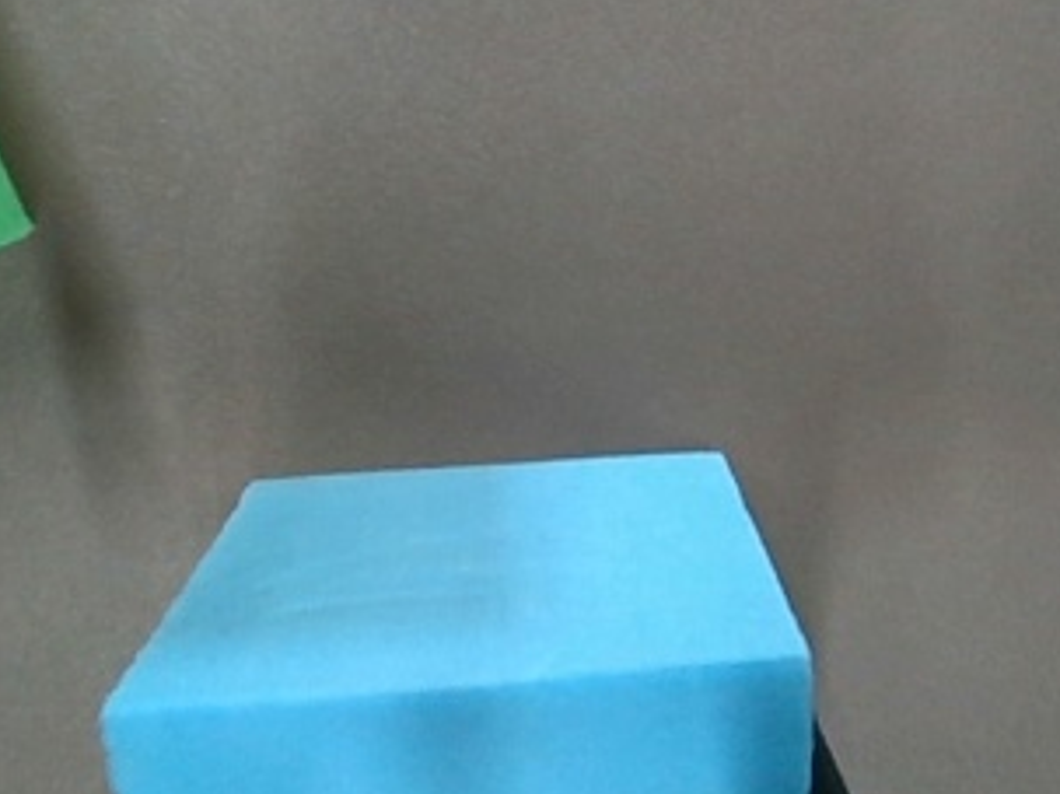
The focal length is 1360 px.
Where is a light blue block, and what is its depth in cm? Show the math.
Location: (460, 739)
Edge pixels: (113, 776), (806, 776)
Apparent size = 806 - 113 = 693 px
Real size ≈ 5.8 cm
Distance = focal length * real size / apparent size = 1360 * 5.8 / 693 = 11.4 cm
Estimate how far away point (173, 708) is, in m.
0.112
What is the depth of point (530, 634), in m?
0.121
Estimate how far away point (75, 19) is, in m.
0.162
